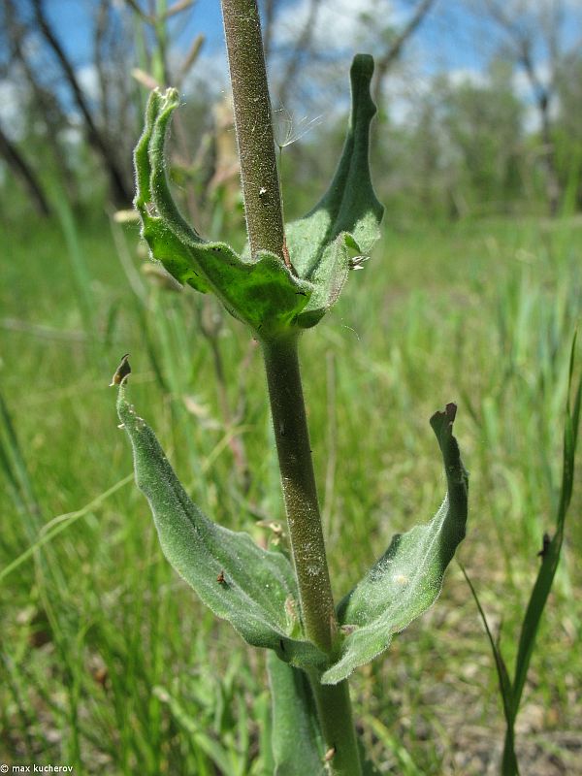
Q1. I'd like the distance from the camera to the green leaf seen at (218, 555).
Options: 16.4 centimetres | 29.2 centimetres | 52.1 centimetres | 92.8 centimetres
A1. 16.4 centimetres

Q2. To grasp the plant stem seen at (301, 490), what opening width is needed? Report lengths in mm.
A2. 4 millimetres

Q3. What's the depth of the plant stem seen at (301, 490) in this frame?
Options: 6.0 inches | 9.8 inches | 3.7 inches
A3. 6.0 inches

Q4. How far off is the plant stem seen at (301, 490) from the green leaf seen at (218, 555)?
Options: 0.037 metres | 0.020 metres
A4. 0.020 metres

